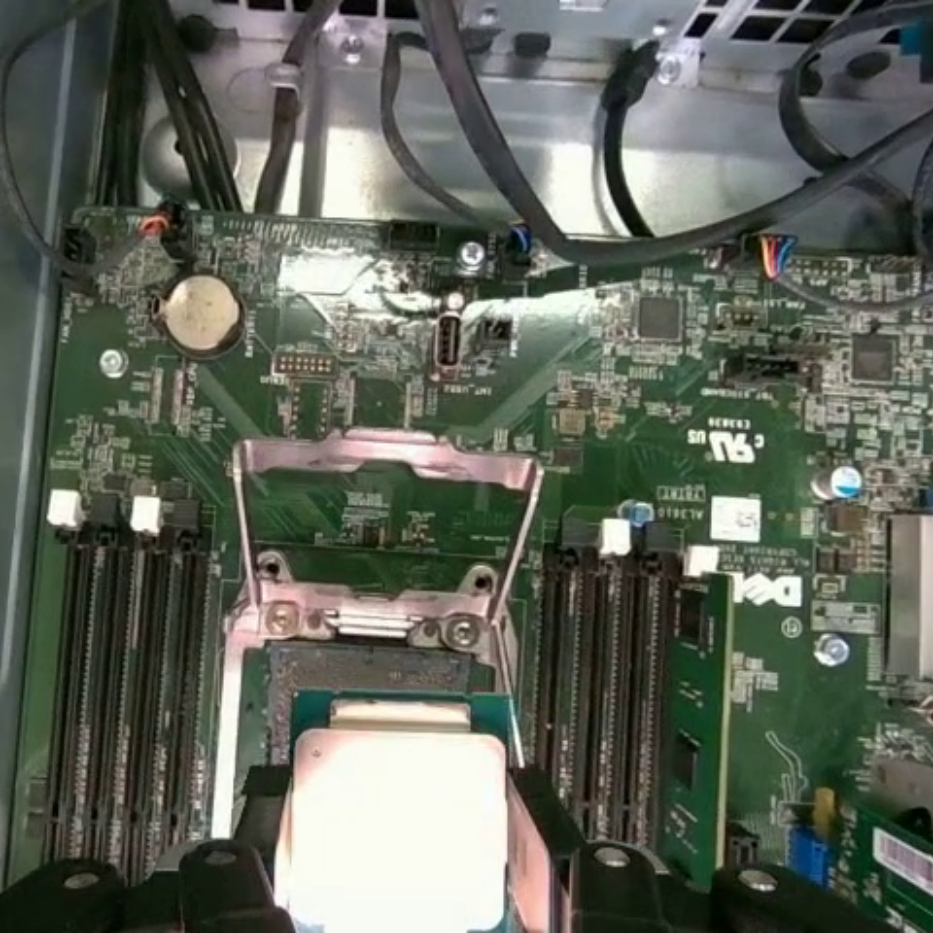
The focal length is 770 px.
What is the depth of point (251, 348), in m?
0.21
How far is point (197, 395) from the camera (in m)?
0.21
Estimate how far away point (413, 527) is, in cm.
20.4
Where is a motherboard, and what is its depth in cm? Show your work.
Location: (675, 621)
Edge pixels: (40, 542), (930, 576)
Apparent size = √((930 - 40)² + (576 - 542)²) = 891 px
Real size ≈ 22.9 cm
Depth = focal length × real size / apparent size = 770 × 22.9 / 891 = 19.8 cm
